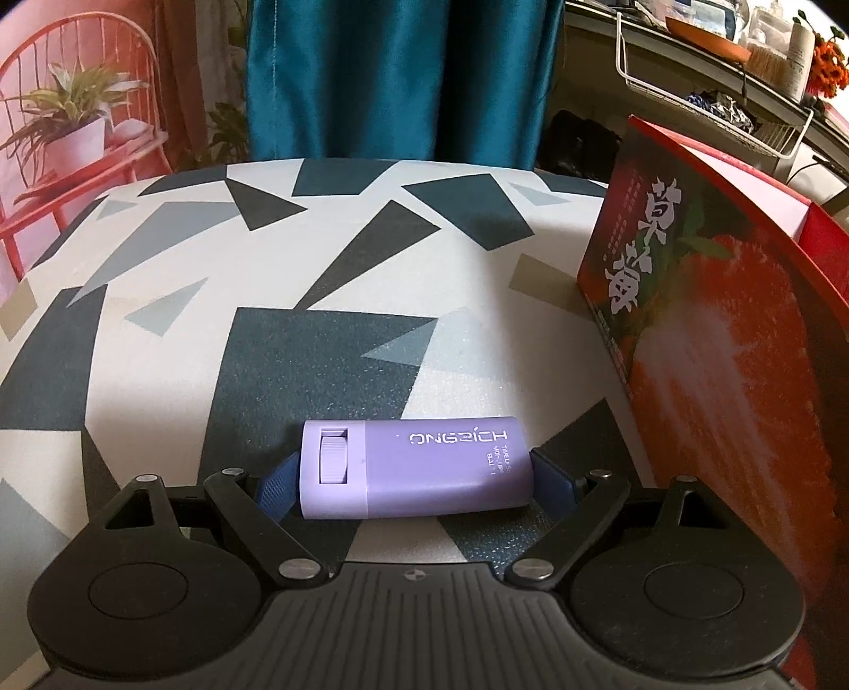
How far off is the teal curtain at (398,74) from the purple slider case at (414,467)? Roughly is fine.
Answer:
About 400 millimetres apart.
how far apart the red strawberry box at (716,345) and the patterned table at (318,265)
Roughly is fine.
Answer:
Roughly 237 millimetres in a straight line.
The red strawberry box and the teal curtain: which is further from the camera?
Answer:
It's the teal curtain.
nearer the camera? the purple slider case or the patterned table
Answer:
The closer one is the purple slider case.
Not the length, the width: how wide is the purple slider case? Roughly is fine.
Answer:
roughly 36 millimetres
